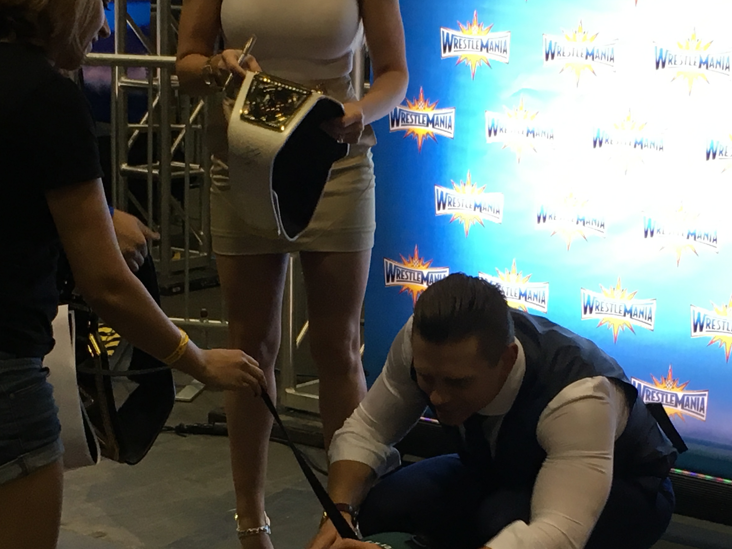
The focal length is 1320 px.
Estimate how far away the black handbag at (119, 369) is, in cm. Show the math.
Edge pixels: (150, 257), (129, 464)
Physical size ~ 38.9 cm
Size in pixels = sqrt((150 - 129)**2 + (464 - 257)**2) = 208 px
Depth = focal length * physical size / size in pixels = 1320 * 38.9 / 208 = 246.9 cm
